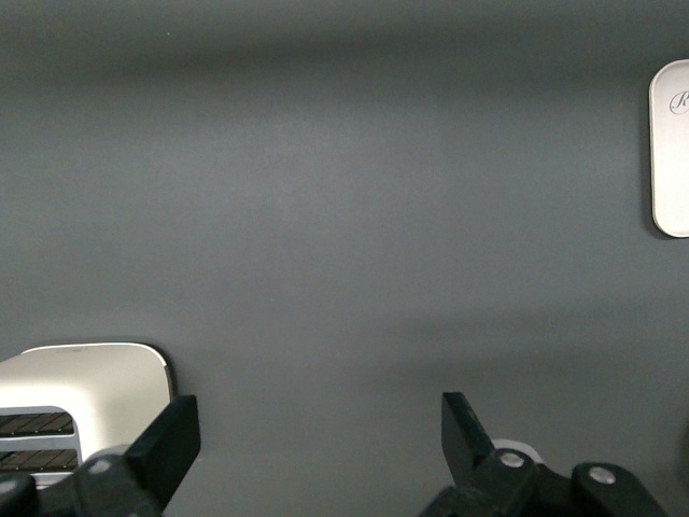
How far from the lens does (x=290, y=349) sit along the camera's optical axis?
22.83 inches

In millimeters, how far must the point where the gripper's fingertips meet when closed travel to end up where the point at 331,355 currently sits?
419

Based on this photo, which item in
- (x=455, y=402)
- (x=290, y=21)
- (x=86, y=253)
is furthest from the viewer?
(x=86, y=253)

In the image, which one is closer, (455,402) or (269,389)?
(455,402)

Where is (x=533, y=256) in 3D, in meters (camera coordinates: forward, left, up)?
(0.551, -0.246, 0.008)

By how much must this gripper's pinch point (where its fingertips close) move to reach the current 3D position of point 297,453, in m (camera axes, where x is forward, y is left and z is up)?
(0.429, 0.061, -0.210)

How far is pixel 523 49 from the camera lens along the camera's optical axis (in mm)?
529

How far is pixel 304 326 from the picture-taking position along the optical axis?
576 mm

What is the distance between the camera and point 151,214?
0.573 meters

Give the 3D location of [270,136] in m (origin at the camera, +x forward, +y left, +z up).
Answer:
(0.555, 0.103, 0.169)

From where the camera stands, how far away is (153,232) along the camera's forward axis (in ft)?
1.887

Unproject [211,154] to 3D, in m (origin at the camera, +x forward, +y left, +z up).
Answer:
(0.561, 0.184, 0.146)

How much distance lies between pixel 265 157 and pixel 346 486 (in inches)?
18.67

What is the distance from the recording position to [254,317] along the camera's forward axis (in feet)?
1.898

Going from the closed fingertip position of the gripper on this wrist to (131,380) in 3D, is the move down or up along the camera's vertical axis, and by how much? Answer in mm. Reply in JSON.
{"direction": "down", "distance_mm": 80}

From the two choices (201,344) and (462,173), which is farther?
(201,344)

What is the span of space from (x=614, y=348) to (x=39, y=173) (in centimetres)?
82.4

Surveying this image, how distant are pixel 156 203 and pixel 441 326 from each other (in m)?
0.425

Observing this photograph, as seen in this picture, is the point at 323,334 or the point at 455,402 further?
the point at 323,334

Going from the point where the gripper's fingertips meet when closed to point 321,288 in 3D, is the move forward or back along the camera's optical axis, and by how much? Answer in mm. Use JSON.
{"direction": "forward", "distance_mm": 406}

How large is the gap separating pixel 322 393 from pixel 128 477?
501mm

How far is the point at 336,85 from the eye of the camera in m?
0.545

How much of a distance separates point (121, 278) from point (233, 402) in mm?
235

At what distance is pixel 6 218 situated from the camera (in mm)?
584

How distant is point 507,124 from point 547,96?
6.1 cm

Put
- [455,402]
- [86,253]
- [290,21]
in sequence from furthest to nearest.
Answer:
[86,253] → [290,21] → [455,402]

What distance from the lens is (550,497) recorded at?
9.9 cm
